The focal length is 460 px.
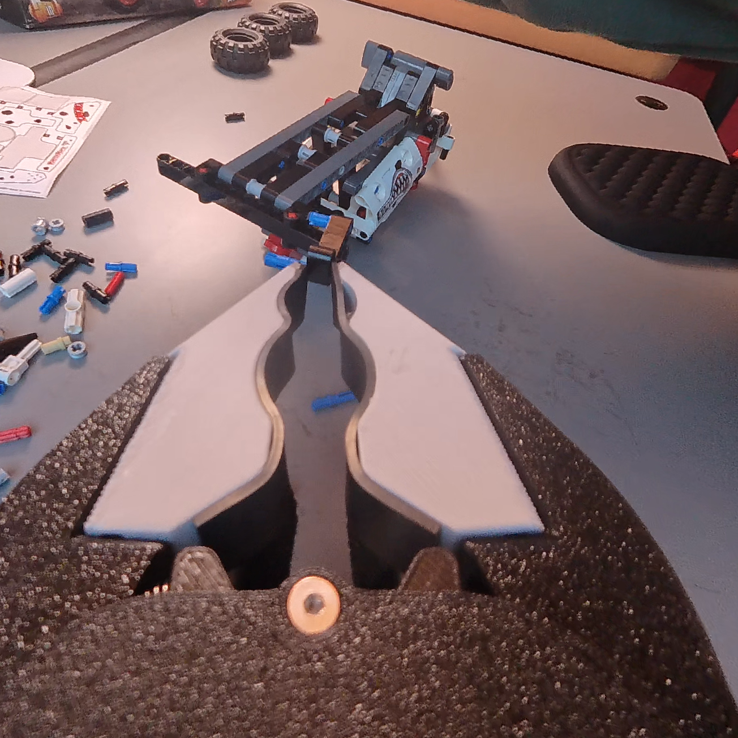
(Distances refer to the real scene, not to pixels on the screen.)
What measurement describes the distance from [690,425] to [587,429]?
58mm

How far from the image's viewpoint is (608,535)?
7.0 centimetres

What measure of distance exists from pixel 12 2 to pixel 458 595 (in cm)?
57.7

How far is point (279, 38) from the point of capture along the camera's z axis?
419 mm

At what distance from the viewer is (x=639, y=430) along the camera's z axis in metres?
0.243

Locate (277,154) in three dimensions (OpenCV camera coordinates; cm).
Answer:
(-4.4, -10.3, 20.3)

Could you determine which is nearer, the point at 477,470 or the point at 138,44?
the point at 477,470

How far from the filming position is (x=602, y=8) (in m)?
0.213

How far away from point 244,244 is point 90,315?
95 mm

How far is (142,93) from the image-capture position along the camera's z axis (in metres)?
0.343

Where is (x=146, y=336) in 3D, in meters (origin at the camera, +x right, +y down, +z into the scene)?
(-0.110, -0.016, 0.213)

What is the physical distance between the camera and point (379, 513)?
75 mm

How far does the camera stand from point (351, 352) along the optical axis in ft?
0.343

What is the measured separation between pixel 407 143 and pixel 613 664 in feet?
0.828

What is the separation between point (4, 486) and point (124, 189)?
0.193 m

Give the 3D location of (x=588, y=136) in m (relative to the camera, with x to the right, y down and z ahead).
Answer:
(0.213, -0.230, 0.446)

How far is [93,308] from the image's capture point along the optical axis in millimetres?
214

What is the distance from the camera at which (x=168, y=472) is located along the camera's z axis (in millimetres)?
71

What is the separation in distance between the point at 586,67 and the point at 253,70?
1.449 ft
